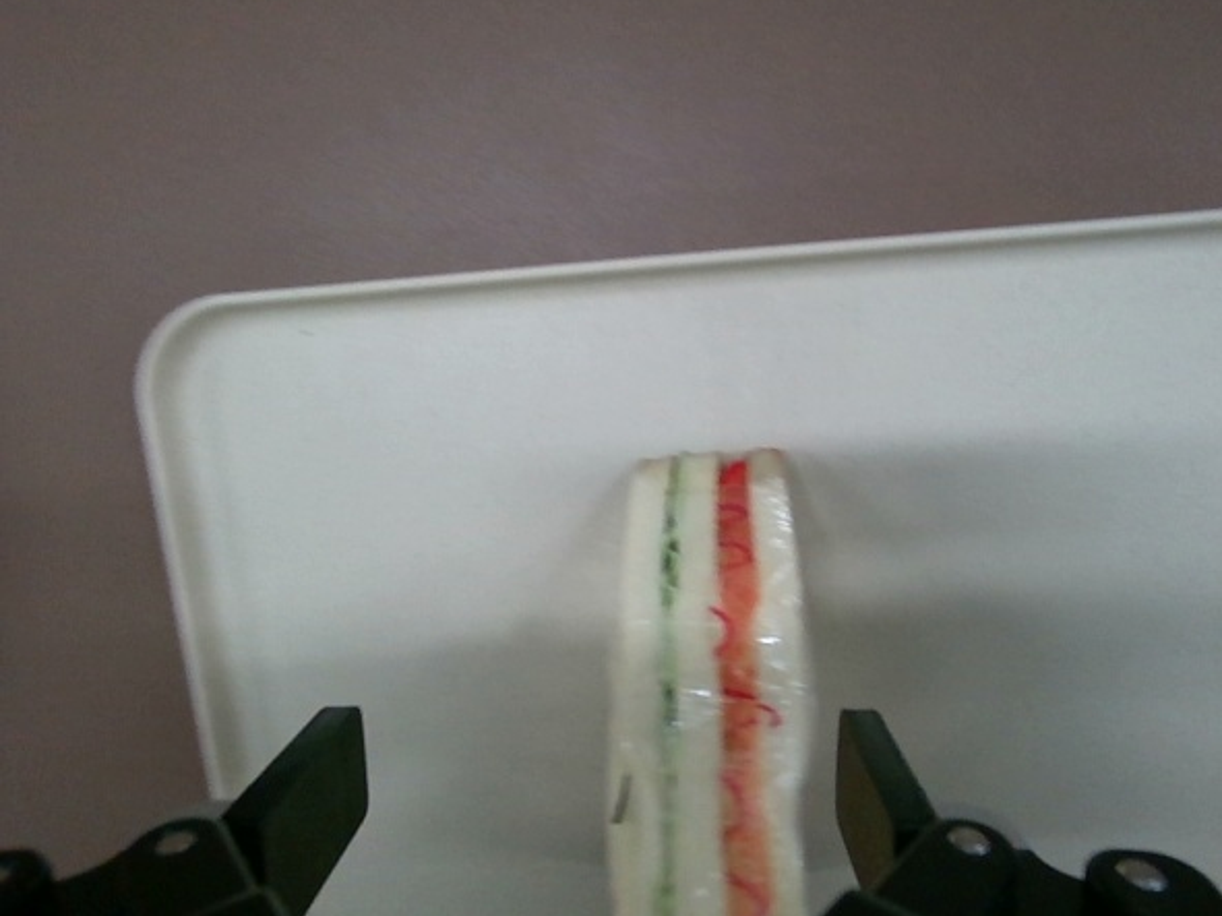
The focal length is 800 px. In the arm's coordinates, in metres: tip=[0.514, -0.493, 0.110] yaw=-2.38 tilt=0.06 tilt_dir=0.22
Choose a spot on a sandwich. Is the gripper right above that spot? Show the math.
Sandwich: pixel (710, 662)
Going straight down, the gripper lands at: (623, 660)
Gap right in the picture: about 0.020 m
Gap up in the picture: about 0.001 m
Picture right, in the arm's axes = (cos(yaw), sin(yaw)) = (cos(-2.38), sin(-2.38)) = (-0.724, -0.690)
Picture up, in the arm's axes = (-sin(yaw), cos(yaw)) = (0.690, -0.724)
Move = gap right * picture right + gap up * picture up = 0.020 * (-0.724, -0.690) + 0.001 * (0.690, -0.724) = (-0.014, -0.015) m
Target = tip + move = (0.514, -0.493) + (-0.014, -0.015) = (0.500, -0.508) m
Distance to move = sqrt((-0.014)^2 + (-0.015)^2) = 0.021 m
Lined up (within 0.02 m)? 0.021 >= 0.02, so no
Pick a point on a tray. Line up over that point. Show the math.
Tray: pixel (414, 476)
Going straight down, the gripper lands at: (623, 660)
Gap right in the picture: about -0.077 m
Gap up in the picture: about 0.035 m
Picture right, in the arm's axes = (cos(yaw), sin(yaw)) = (cos(-2.38), sin(-2.38)) = (-0.724, -0.690)
Picture up, in the arm's axes = (-sin(yaw), cos(yaw)) = (0.690, -0.724)
Move = gap right * picture right + gap up * picture up = -0.077 * (-0.724, -0.690) + 0.035 * (0.690, -0.724) = (0.080, 0.028) m
Target = tip + move = (0.514, -0.493) + (0.080, 0.028) = (0.594, -0.465) m
Distance to move = sqrt(0.080^2 + 0.028^2) = 0.085 m
Lined up before moving (within 0.02 m)? 0.085 >= 0.02, so no
